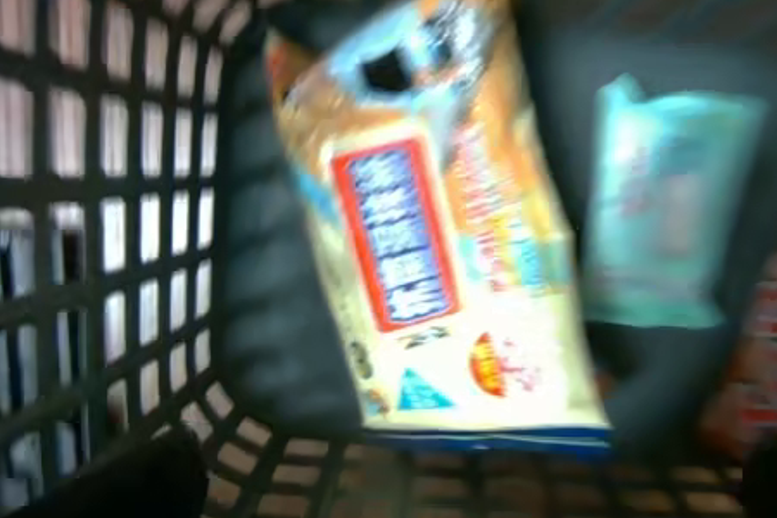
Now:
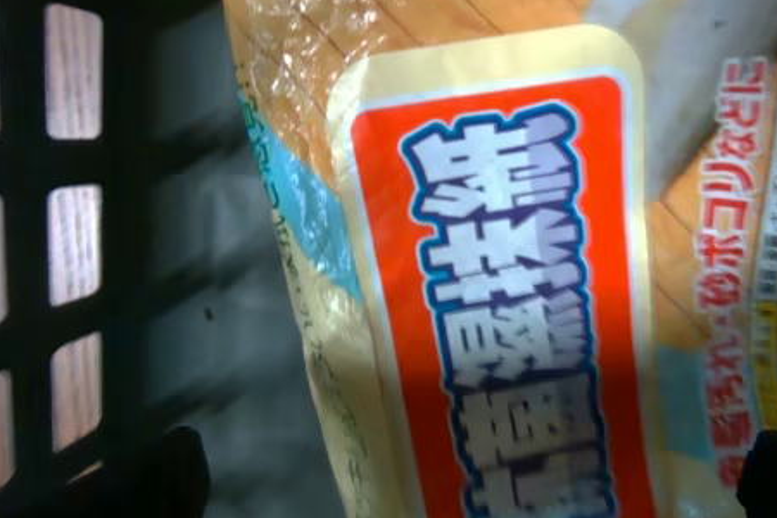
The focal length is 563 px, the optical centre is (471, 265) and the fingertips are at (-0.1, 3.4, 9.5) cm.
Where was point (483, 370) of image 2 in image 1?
[387, 249]
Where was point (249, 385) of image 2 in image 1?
[277, 295]
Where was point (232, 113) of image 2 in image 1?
[268, 162]
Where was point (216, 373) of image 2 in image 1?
[261, 290]
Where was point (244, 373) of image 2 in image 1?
[275, 289]
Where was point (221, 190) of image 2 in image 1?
[263, 197]
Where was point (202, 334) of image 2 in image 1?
[254, 269]
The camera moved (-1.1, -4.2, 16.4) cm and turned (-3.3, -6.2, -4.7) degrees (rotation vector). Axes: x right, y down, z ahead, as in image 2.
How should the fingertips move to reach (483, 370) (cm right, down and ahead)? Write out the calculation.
Match in image 1: (387, 249)
Lens distortion: small
Without the rotation = (387, 249) rotated by (3.3, 6.2, 4.7) degrees = (451, 212)
Parallax in y = 212 - 370 = -158 px
Pixels from centre = 212 - 265 = -53 px
Depth = (focal length * move down - pixels from centre * move ahead) / parallax = (563 * (-4.2) - (-53) * 16.4) / (-158) = (-2364.6 - (-869.2)) / (-158) = -1495.4 / (-158) = 9.5 cm
Right of the camera = (x - centre x) * depth / focal length = (483 - 471) * 9.5 / 563 = 0.2 cm
Down from the camera = (y - centre y) * depth / focal length = (370 - 265) * 9.5 / 563 = 1.8 cm
From the fingertips = (right, down, depth) - fingertips = (0.2, 1.8, 9.5) - (-0.1, 3.4, 9.5) = (0.3, -1.6, 0.0) cm
Would closing now pinch that exact spot? maybe
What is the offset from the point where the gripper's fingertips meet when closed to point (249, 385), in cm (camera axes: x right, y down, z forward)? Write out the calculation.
Match in image 1: (277, 295)
Lens distortion: small
Without the rotation = (277, 295) rotated by (3.3, 6.2, 4.7) degrees = (343, 249)
Parallax in y = 249 - 385 = -136 px
Pixels from centre = 249 - 265 = -16 px
Depth = (focal length * move down - pixels from centre * move ahead) / parallax = (563 * (-4.2) - (-16) * 16.4) / (-136) = (-2364.6 - (-262.4)) / (-136) = -2102.2 / (-136) = 15.5 cm
Right of the camera = (x - centre x) * depth / focal length = (249 - 471) * 15.5 / 563 = -6.1 cm
Down from the camera = (y - centre y) * depth / focal length = (385 - 265) * 15.5 / 563 = 3.3 cm
From the fingertips = (right, down, depth) - fingertips = (-6.1, 3.3, 15.5) - (-0.1, 3.4, 9.5) = (-6.0, -0.1, 6.0) cm
Would closing now pinch that exact spot? no
